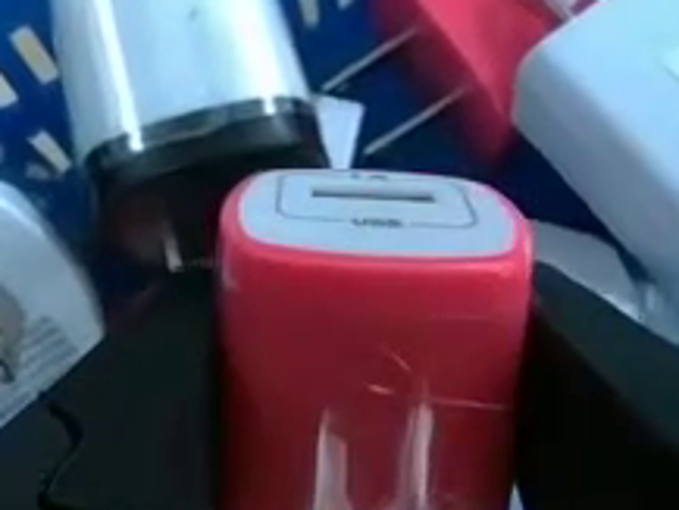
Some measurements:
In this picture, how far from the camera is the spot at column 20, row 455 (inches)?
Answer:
2.7in
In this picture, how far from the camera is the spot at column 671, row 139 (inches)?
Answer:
4.8in
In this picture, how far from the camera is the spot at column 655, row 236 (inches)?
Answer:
4.8in
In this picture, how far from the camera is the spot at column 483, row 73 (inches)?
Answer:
5.5in
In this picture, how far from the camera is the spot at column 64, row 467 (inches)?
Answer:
2.6in
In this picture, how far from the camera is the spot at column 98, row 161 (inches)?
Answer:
4.6in
